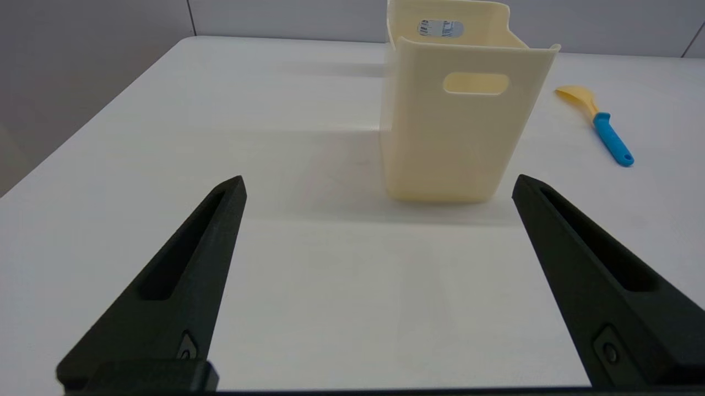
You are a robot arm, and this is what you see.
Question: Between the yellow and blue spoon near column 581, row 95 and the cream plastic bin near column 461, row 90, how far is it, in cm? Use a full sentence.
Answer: The cream plastic bin near column 461, row 90 and the yellow and blue spoon near column 581, row 95 are 31.0 cm apart.

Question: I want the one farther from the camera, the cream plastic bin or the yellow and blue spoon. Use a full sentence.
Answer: For the cream plastic bin versus the yellow and blue spoon, the deeper object is the yellow and blue spoon.

